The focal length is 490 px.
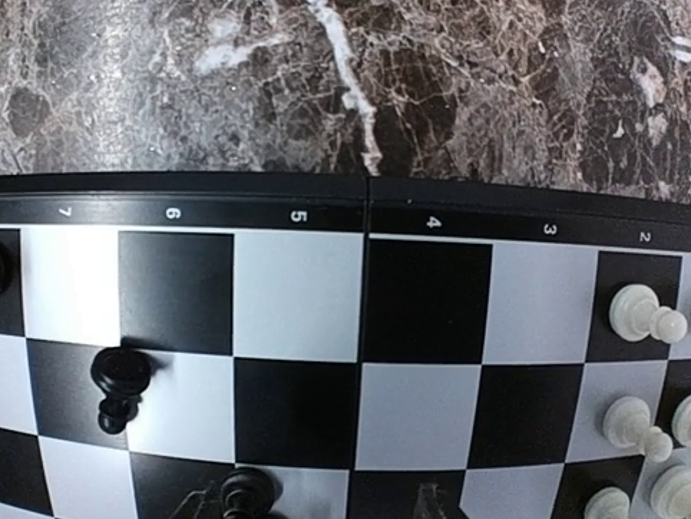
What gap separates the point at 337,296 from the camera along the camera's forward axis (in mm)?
121

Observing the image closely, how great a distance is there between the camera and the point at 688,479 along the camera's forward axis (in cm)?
12.4

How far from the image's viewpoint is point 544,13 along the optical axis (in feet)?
0.427

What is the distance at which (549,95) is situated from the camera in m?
0.133

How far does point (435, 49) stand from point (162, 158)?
0.275ft

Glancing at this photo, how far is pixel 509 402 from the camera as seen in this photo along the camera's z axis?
0.126 m

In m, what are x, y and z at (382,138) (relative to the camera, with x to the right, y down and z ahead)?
(0.010, -0.033, 0.133)

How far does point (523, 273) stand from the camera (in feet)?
0.400

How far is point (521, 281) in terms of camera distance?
0.122 m

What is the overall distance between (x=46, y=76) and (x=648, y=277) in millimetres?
191

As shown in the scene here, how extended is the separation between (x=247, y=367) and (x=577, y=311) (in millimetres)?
89

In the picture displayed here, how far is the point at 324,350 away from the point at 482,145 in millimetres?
72

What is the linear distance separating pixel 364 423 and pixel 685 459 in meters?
0.114

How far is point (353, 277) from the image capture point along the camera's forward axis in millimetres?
121

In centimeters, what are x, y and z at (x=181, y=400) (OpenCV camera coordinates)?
(-4.4, 3.8, 12.3)

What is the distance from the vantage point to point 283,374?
12.3cm

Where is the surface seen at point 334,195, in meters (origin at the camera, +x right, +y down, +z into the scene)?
(-0.003, -0.015, 0.118)

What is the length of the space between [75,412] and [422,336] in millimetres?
100
